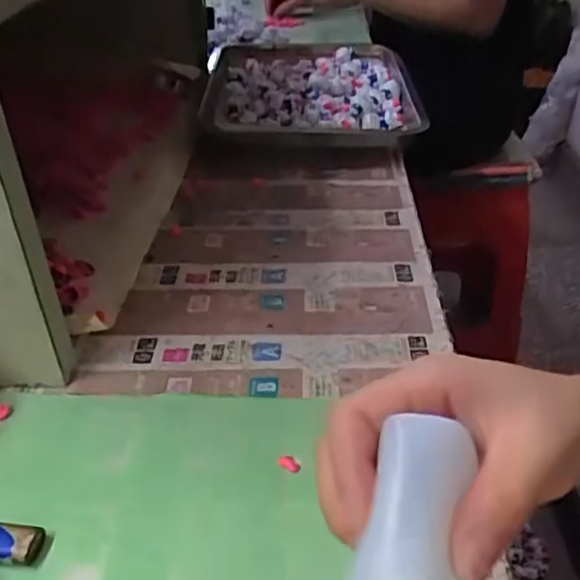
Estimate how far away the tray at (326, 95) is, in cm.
77.4
